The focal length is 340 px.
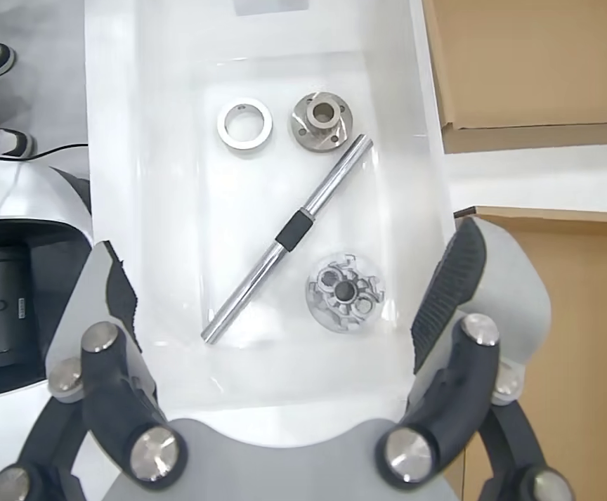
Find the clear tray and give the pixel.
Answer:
(279, 41)

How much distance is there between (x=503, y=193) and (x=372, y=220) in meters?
0.126

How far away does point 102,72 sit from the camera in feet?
0.991

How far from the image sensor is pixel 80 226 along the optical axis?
64.5 cm

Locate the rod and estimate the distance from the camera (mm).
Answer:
(287,237), 290 mm

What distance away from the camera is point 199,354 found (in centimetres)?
29.6

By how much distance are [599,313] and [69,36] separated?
4.826 feet

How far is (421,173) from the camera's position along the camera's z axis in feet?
0.779

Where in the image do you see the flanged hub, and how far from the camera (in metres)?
(321,121), 0.301 metres

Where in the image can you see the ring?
(244, 125)

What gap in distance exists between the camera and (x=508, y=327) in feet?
0.265

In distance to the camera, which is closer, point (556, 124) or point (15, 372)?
point (556, 124)

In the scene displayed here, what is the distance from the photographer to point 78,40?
997mm

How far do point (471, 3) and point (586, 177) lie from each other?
0.685ft

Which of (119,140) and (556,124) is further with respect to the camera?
(119,140)

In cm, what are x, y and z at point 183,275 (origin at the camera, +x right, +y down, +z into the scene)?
(-10.6, 2.4, 29.6)

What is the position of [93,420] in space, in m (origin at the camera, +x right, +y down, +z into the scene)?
(-0.042, 0.034, 0.070)

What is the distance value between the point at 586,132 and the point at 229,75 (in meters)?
0.328

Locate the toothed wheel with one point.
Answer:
(346,301)

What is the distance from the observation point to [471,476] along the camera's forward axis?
0.301 meters

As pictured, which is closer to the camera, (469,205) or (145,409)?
(145,409)

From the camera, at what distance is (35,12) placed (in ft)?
3.269
